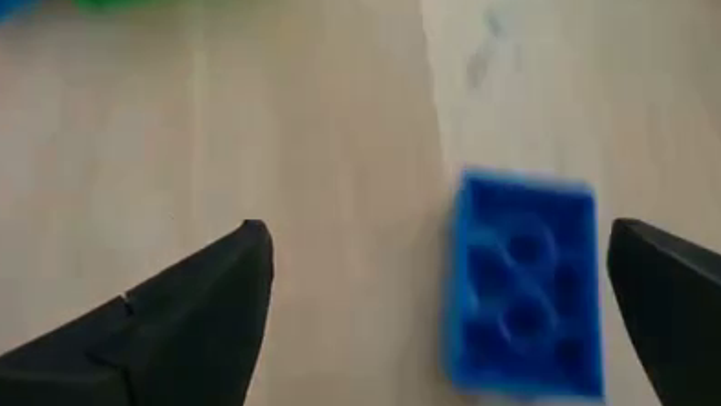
Check: the small blue block at (526,286) lies to the left of the end effector? Return a boolean.
Answer:
false
how far forward must the claw go to be level with the small blue block at (526,286)
(in millimetres) Leave out the unit.
Answer:
14
